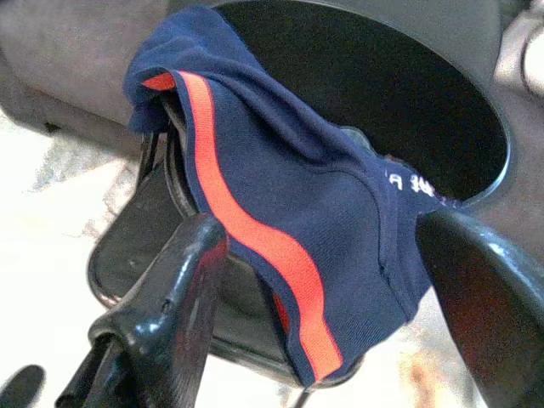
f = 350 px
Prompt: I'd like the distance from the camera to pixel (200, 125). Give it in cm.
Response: Close to 18.5 centimeters.

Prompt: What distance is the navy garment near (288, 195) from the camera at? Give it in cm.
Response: Looks like 19.9 centimeters.

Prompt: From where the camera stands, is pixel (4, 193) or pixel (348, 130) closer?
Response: Should be pixel (348, 130).

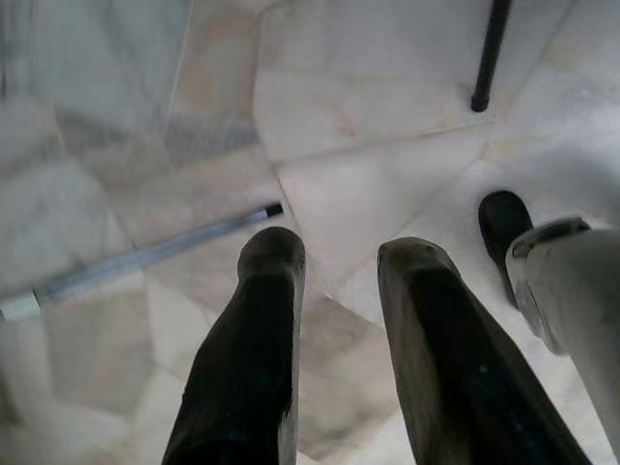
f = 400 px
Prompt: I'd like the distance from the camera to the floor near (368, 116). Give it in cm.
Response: Close to 60.3 centimeters.

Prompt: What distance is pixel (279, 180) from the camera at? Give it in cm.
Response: Looks like 64.9 centimeters.

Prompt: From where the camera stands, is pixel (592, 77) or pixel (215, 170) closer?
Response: Should be pixel (592, 77).

